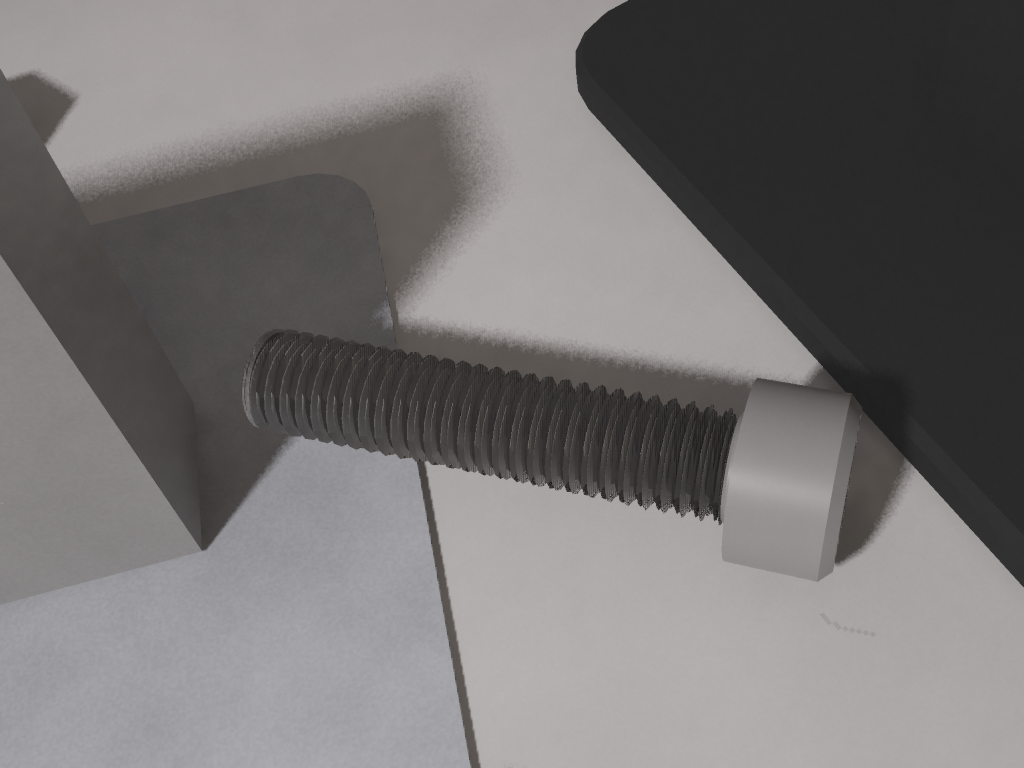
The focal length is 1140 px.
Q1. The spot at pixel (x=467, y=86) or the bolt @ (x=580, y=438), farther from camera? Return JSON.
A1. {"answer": "spot at pixel (x=467, y=86)"}

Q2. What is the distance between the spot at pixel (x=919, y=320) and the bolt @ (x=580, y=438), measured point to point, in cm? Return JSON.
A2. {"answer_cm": 7.2}

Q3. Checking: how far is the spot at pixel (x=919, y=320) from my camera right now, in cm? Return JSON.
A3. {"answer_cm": 21.4}

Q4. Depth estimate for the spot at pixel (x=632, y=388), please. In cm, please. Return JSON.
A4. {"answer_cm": 22.6}

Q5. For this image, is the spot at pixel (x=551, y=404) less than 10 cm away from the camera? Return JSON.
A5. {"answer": false}

